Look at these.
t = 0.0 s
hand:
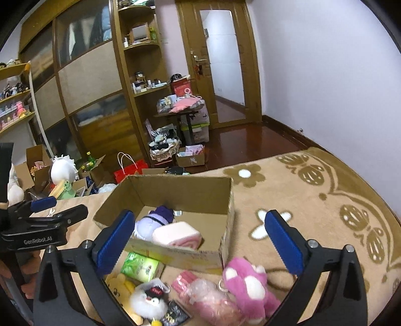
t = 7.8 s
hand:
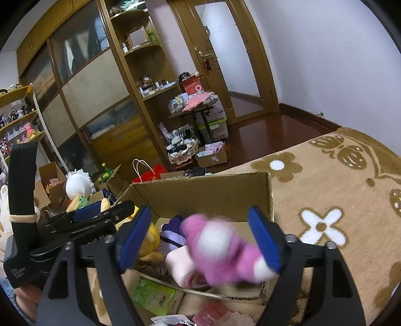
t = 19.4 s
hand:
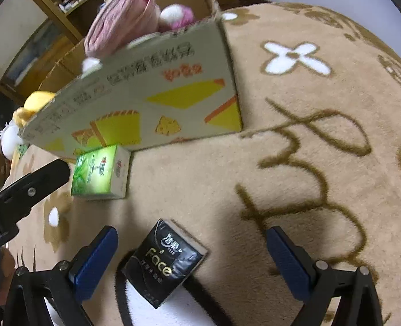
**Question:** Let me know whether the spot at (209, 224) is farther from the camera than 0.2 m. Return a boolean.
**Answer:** False

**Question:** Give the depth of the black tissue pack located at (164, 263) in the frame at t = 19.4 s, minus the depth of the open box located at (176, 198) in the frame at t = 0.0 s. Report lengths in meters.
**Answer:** -0.218 m

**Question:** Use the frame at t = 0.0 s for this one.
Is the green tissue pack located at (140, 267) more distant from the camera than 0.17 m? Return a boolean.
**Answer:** True

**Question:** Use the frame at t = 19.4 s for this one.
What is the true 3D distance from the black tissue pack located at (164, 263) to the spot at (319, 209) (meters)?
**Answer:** 0.124 m

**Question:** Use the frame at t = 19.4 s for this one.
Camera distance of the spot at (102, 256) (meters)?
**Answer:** 0.077 m

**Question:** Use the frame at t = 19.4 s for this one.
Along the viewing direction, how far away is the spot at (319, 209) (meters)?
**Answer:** 0.111 m

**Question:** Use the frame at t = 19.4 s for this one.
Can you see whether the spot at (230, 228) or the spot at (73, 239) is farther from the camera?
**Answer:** The spot at (73, 239)

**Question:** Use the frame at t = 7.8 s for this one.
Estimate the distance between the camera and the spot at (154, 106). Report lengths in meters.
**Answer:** 1.270 m

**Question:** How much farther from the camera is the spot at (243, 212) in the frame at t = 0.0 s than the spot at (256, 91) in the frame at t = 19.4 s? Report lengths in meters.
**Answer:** 0.150 m

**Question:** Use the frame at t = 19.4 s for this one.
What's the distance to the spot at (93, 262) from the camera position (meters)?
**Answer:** 0.067 m

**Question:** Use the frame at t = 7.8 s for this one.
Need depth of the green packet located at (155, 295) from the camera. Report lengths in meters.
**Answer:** 0.154 m

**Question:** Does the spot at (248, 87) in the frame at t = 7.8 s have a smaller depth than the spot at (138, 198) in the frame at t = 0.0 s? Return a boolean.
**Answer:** False

